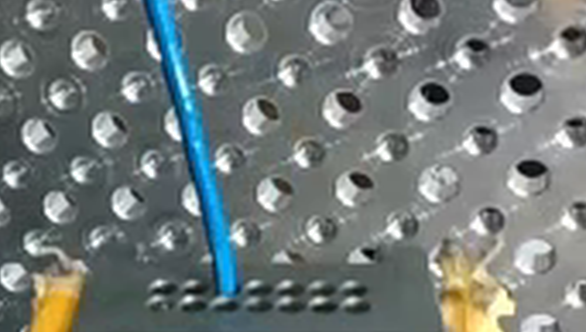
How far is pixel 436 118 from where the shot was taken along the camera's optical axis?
0.776 feet

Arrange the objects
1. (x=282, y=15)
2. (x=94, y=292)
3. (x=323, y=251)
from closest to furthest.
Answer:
(x=94, y=292)
(x=282, y=15)
(x=323, y=251)

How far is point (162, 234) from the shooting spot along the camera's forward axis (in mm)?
267

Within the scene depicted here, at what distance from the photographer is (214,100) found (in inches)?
9.75

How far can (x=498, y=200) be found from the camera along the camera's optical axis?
0.789 feet

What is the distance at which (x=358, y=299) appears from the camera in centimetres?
12.1

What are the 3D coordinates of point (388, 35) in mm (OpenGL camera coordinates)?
(21, 29, -232)

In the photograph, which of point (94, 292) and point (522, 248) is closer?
point (94, 292)

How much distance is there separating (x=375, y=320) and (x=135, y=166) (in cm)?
15.3

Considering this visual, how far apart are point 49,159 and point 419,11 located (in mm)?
103

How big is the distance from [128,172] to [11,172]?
0.035 meters

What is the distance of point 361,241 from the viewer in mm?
253

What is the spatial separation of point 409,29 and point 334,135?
0.101 feet

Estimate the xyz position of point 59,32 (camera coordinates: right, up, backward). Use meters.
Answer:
(-0.057, 0.032, -0.251)

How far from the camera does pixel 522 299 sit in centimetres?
24.9

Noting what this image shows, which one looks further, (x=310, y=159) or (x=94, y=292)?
(x=310, y=159)

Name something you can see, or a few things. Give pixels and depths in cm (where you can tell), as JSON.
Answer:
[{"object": "thin blue cable", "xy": [173, 53]}, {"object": "grey metal connector", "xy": [258, 316], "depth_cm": 11.8}]

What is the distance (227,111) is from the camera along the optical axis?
0.814ft
